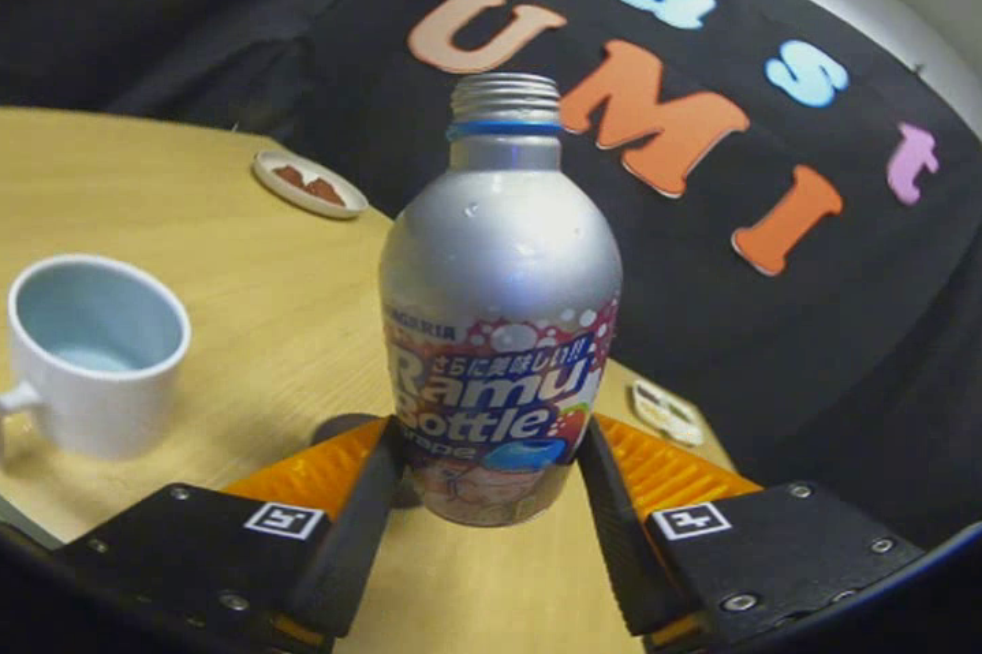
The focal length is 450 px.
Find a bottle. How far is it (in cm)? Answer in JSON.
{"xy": [501, 254], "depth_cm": 9.2}
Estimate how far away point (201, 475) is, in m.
0.17
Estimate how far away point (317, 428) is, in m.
0.25
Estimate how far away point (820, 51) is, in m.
0.61
